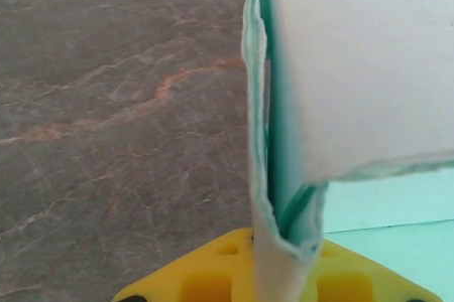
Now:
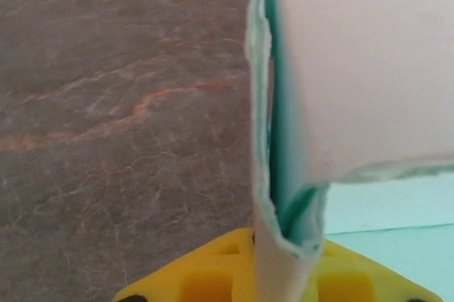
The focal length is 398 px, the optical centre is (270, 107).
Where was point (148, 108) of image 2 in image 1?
[170, 90]
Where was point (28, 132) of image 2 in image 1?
[54, 121]
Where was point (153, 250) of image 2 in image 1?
[187, 229]
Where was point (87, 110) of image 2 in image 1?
[109, 96]
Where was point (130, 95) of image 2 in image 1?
[151, 78]
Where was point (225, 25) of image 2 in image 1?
[241, 3]
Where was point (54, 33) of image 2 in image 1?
[72, 24]
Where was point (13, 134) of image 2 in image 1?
[40, 124]
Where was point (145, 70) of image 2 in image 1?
[164, 53]
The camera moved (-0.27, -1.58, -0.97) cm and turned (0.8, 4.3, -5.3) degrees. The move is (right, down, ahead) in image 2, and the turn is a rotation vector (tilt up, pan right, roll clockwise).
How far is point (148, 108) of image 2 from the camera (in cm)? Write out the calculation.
In image 1: (170, 90)
Lens distortion: small
Without the rotation = (170, 90) rotated by (-0.8, -4.3, 5.3) degrees = (139, 84)
Disparity in y = 84 - 108 = -24 px
Pixels from centre = 84 - 107 = -23 px
Depth = (focal length * move down - pixels from centre * move ahead) / disparity = (398 * (-1.58) - (-23) * (-0.97)) / (-24) = (-628.84 - 22.31) / (-24) = -651.15 / (-24) = 27.1 cm
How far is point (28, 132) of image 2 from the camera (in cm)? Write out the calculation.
In image 1: (54, 121)
Lens distortion: small
Without the rotation = (54, 121) rotated by (-0.8, -4.3, 5.3) degrees = (13, 105)
Disparity in y = 105 - 132 = -27 px
Pixels from centre = 105 - 107 = -2 px
Depth = (focal length * move down - pixels from centre * move ahead) / disparity = (398 * (-1.58) - (-2) * (-0.97)) / (-27) = (-628.84 - 1.94) / (-27) = -630.78 / (-27) = 23.4 cm
